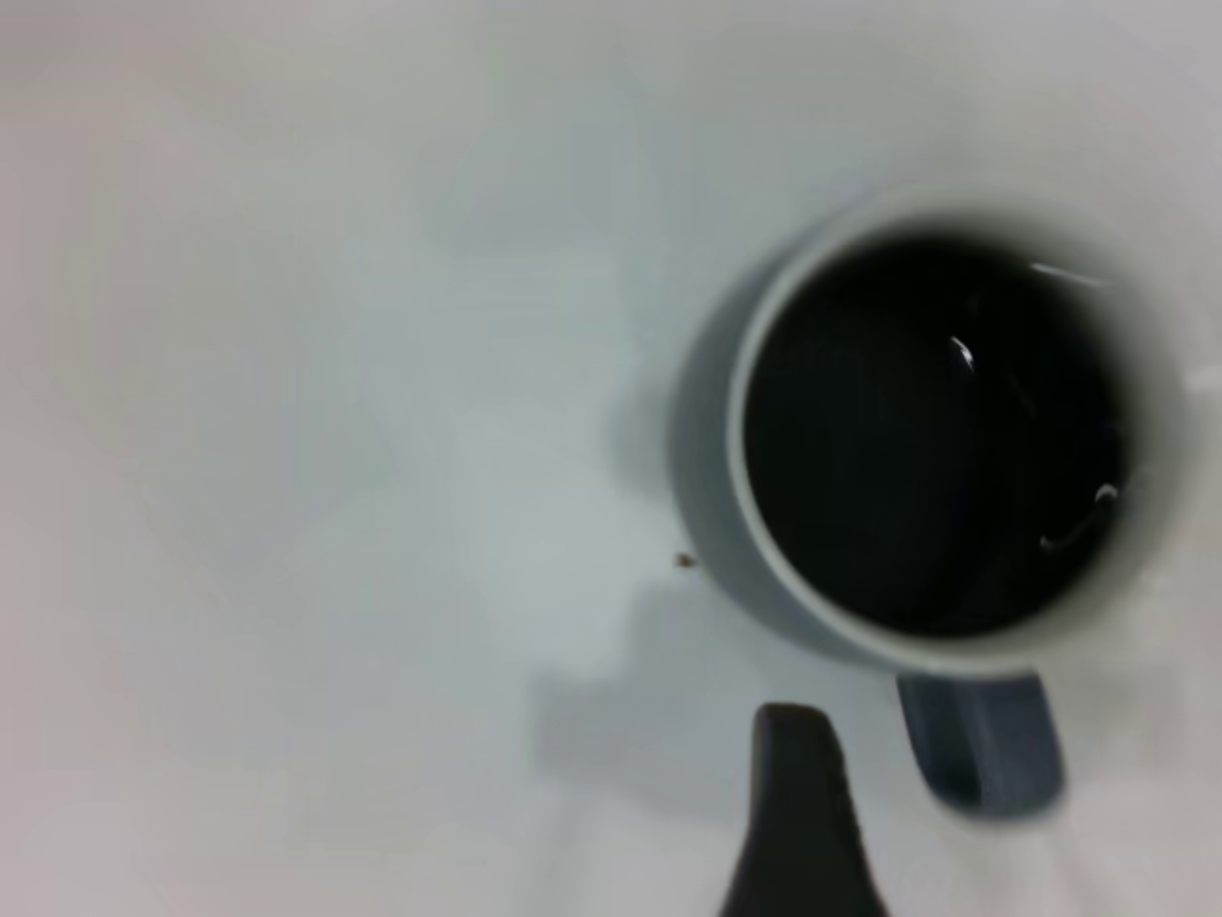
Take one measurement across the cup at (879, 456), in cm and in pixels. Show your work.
Physical size ≈ 12.3 cm
Edge pixels: (683, 376), (1142, 565)
Size in pixels = √((1142 - 683)² + (565 - 376)²) = 496 px
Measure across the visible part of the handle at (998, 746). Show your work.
Physical size ≈ 3.6 cm
Edge pixels: (914, 748), (1059, 746)
Size in pixels = √((1059 - 914)² + (748 - 746)²) = 145 px
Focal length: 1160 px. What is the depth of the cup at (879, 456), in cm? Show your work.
Distance from the camera = focal length · physical size / size in pixels = 1160 · 12.3 / 496 = 28.8 cm
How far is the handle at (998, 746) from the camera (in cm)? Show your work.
Distance from the camera = focal length · physical size / size in pixels = 1160 · 3.6 / 145 = 28.8 cm
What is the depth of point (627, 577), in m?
0.292
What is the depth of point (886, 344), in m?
0.295
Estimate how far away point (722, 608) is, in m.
0.293
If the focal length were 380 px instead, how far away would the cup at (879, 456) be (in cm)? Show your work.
Distance from the camera = focal length · physical size / size in pixels = 380 · 12.3 / 496 = 9.4 cm
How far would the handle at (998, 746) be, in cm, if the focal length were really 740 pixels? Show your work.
Distance from the camera = focal length · physical size / size in pixels = 740 · 3.6 / 145 = 18.4 cm
